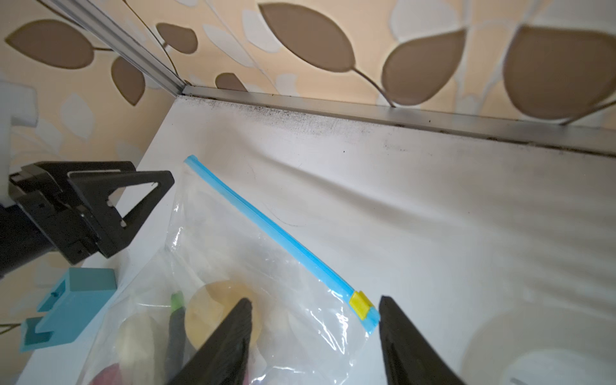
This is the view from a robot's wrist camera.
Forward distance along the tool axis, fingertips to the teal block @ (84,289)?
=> 16.6 cm
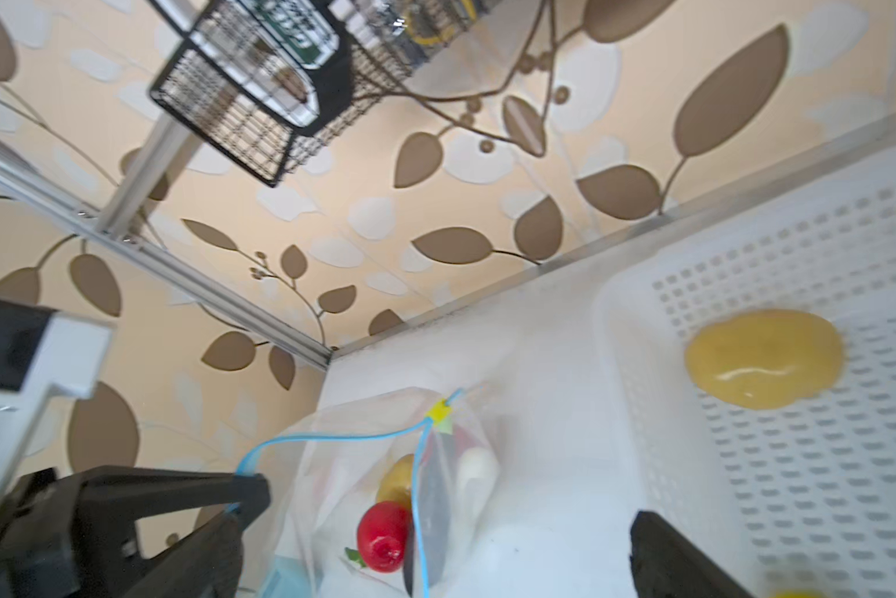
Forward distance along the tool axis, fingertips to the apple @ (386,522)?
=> 20.3 cm
